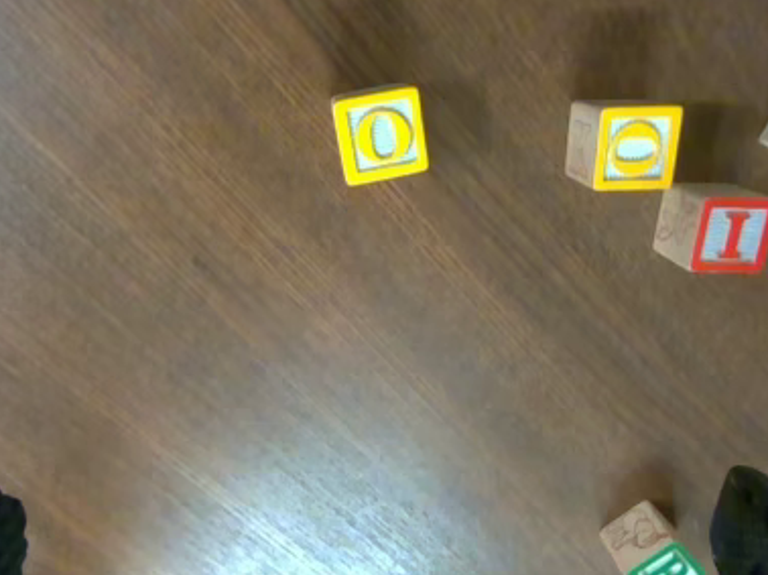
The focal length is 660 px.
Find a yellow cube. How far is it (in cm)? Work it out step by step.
Location: (376, 114)
Opposite edges: (373, 91), (388, 177)
Span in the image = sqrt((388 - 373)**2 + (177 - 91)**2) = 87 px
Actual span ~ 3.0 cm
Distance = focal length * actual span / span in the image = 660 * 3.0 / 87 = 22.8 cm
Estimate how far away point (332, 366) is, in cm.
29.9
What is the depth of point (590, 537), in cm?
34.0
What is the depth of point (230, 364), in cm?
29.7
